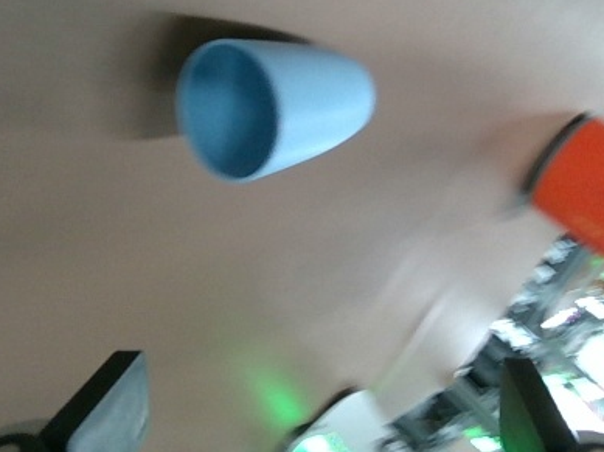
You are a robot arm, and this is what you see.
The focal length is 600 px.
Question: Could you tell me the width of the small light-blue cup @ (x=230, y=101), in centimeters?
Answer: 6.9 centimeters.

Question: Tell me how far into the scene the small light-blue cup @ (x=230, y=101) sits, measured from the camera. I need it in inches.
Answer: 13.4 inches.

